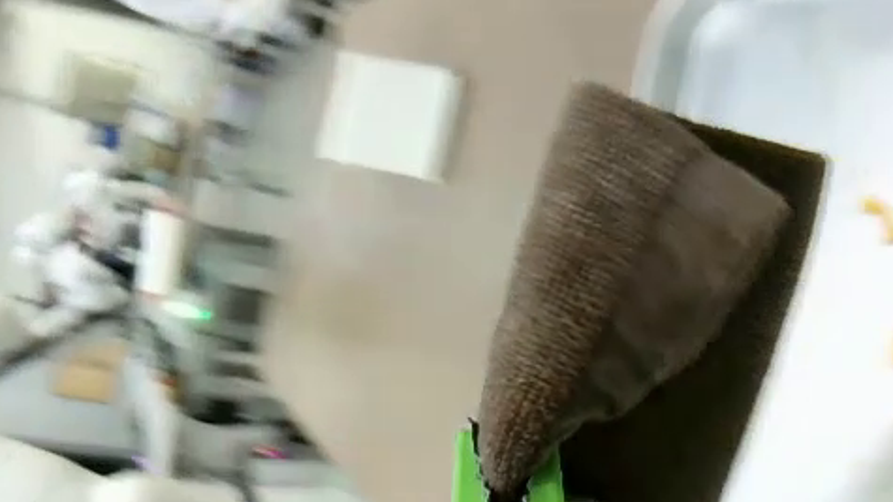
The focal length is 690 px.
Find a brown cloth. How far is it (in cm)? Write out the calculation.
Location: (651, 234)
Opposite edges: (563, 441), (692, 128)
Apparent size = sqrt((692 - 563)^2 + (441 - 128)^2) = 339 px
Actual size: about 6.1 cm
Depth = focal length * actual size / apparent size = 690 * 6.1 / 339 = 12.4 cm
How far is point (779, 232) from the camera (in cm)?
12.9
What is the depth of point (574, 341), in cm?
11.6
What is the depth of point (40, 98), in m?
4.518
